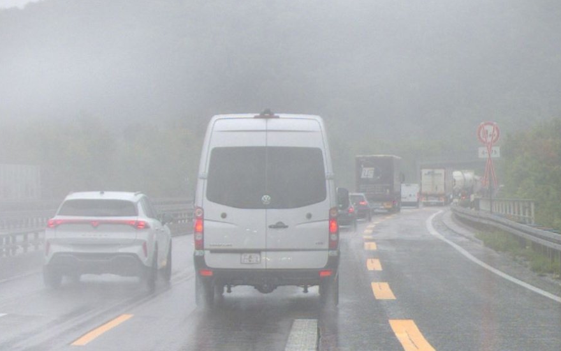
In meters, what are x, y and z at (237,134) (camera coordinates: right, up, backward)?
(-0.57, 0.54, -28.73)

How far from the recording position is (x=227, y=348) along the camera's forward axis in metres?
28.6

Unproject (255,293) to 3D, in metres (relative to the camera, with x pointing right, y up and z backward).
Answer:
(-0.32, -1.53, -28.60)

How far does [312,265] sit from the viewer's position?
28.6 meters

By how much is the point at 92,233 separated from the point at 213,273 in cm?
647

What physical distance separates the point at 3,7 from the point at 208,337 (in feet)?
134

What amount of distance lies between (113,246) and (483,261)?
3522 centimetres

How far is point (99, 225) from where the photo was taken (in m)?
34.6

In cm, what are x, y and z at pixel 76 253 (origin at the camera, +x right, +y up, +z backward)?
(-321, -123, -3461)

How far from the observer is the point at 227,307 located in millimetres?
28694

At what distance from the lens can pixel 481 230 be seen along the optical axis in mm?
68846

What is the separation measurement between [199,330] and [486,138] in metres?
41.1

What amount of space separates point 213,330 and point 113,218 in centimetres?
639

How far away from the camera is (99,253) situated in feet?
113

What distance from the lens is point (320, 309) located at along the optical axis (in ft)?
93.0

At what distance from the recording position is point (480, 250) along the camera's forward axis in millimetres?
68891

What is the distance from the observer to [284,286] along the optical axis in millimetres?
28597
